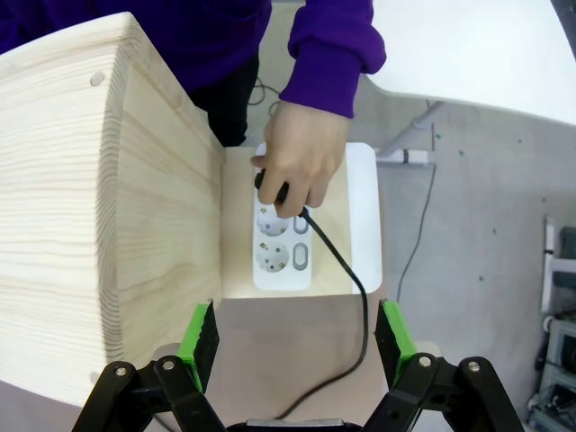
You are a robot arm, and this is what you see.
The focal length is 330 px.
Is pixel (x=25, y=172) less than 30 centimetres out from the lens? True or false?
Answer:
true
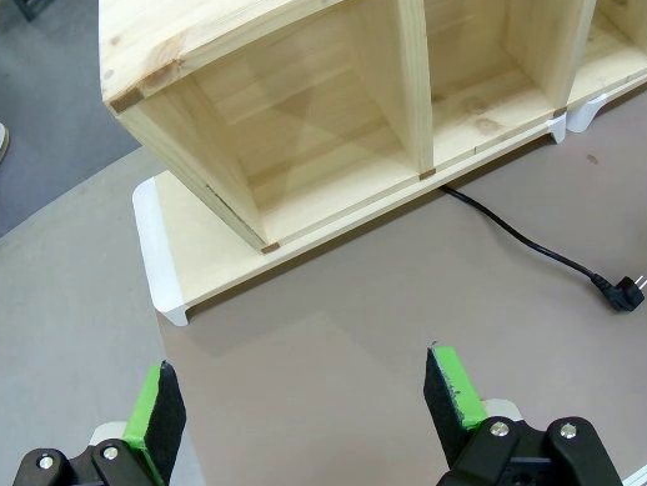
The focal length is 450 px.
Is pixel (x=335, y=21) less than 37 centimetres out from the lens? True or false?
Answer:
false
